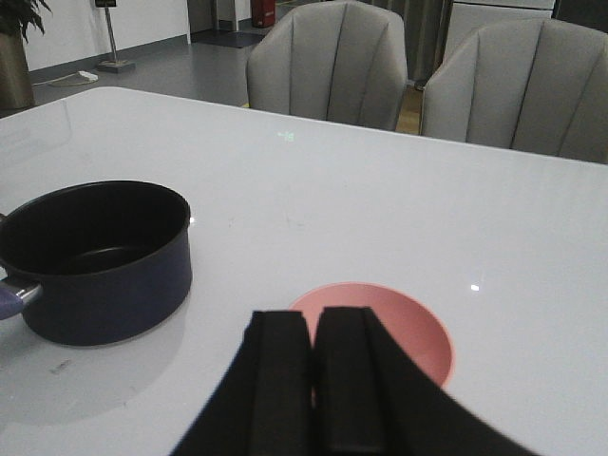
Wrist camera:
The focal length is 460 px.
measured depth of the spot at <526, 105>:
44 in
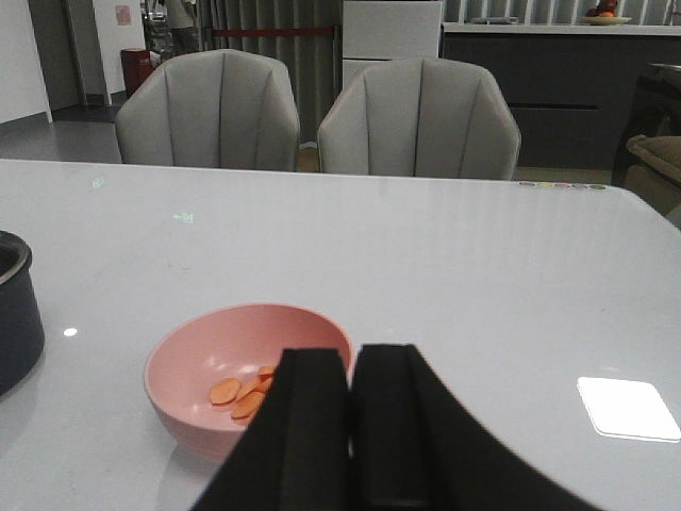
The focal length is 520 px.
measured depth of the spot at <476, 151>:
46 in
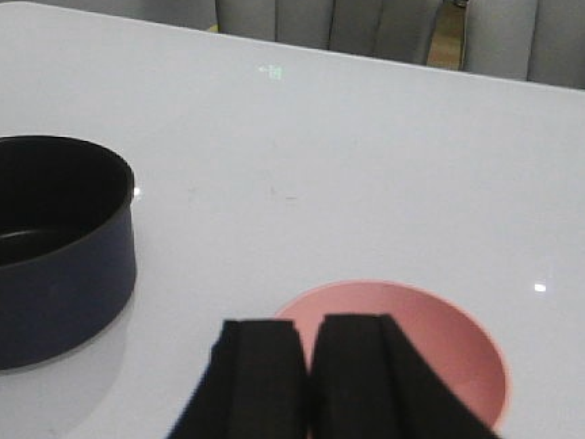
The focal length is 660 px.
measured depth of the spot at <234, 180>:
24 in
